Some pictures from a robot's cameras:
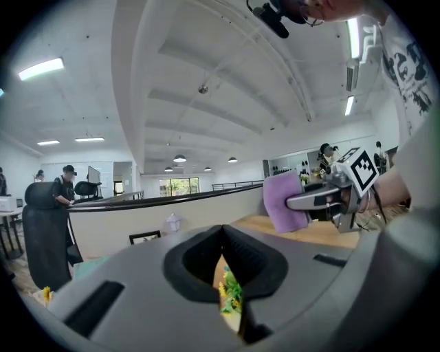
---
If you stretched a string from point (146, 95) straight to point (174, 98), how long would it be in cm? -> 80
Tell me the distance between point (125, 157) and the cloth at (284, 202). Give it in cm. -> 520
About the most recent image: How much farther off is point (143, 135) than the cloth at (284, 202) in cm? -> 336
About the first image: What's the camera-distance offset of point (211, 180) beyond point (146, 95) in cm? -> 352
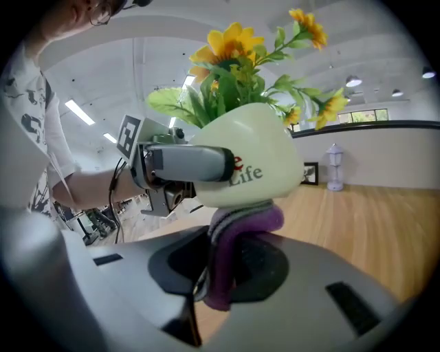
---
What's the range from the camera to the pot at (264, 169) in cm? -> 8
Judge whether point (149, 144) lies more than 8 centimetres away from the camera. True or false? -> True
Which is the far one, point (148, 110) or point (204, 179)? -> point (148, 110)
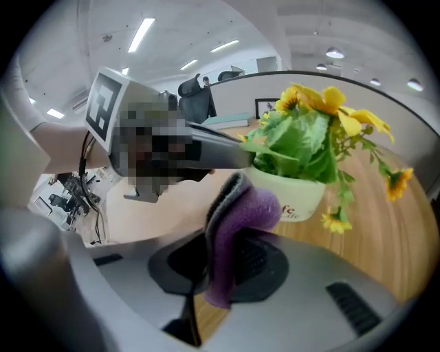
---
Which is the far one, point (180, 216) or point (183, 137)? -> point (180, 216)
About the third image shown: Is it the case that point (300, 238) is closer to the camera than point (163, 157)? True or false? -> False
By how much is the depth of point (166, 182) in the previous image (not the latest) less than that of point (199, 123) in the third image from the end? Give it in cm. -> 370
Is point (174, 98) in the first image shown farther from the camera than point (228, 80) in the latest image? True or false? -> True
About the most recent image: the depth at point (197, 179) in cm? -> 15
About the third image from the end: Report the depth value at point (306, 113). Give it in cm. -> 298
